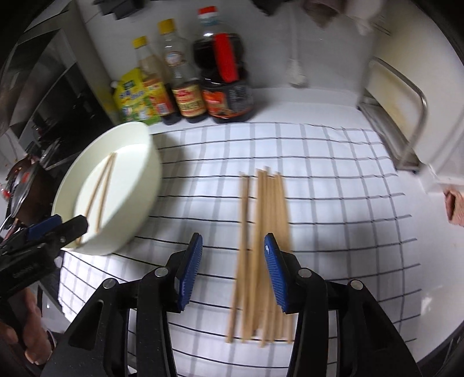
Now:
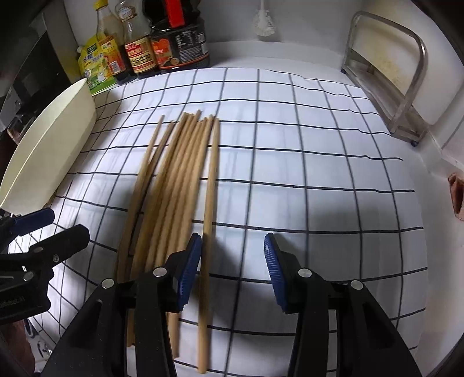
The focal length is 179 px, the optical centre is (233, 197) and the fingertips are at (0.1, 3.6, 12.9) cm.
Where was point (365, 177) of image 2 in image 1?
[377, 211]
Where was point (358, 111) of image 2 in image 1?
[374, 158]
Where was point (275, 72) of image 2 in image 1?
[313, 126]
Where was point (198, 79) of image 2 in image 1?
[257, 134]
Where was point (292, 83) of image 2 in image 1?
[327, 137]
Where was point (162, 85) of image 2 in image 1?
[222, 136]
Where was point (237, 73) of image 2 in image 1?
[286, 129]
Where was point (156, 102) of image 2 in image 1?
[222, 154]
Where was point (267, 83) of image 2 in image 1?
[310, 140]
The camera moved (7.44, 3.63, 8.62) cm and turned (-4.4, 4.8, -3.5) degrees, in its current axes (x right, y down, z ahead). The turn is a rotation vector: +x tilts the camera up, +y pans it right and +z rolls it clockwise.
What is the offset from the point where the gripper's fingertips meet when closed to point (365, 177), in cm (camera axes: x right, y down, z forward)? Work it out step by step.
In image 1: (377, 211)
Lens distortion: too large to triangulate
Estimated depth ≈ 13.3 cm
Right of the camera ≈ 12.4 cm
Down from the camera ≈ -2.0 cm
Offset = (right, down, depth) - fingertips = (12.4, -2.0, 13.3) - (0.1, 3.6, 12.9) = (12.3, -5.6, 0.4) cm
Would the fingertips close on that exact spot? no
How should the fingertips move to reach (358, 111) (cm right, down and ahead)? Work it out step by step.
In image 1: (374, 158)
Lens distortion: too large to triangulate
Estimated depth ≈ 16.9 cm
Right of the camera ≈ 16.1 cm
Down from the camera ≈ -11.1 cm
Offset = (right, down, depth) - fingertips = (16.1, -11.1, 16.9) - (0.1, 3.6, 12.9) = (16.0, -14.7, 4.0) cm
Would the fingertips close on that exact spot? no
